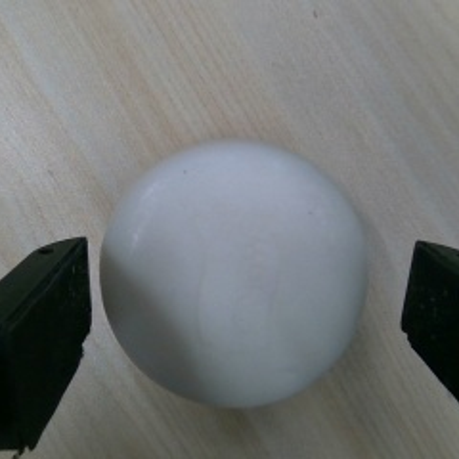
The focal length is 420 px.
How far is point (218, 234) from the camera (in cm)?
9.3
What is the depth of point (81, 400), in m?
0.133
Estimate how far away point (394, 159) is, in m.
0.126
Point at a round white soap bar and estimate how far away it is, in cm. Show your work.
Position in the image: (232, 270)
Opposite edges: (102, 274), (366, 274)
Size in the image = 366 − 102 = 264 px
Real size ≈ 6.1 cm
Depth = focal length × real size / size in the image = 420 × 6.1 / 264 = 9.7 cm
